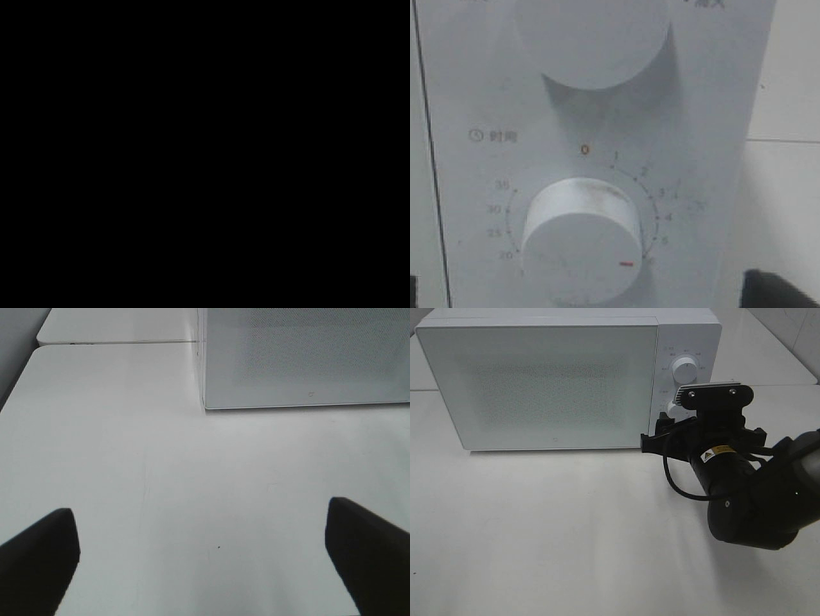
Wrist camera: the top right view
What gripper opening do I need for the timer knob at (582, 238) in cm? Number only. -> 3.6
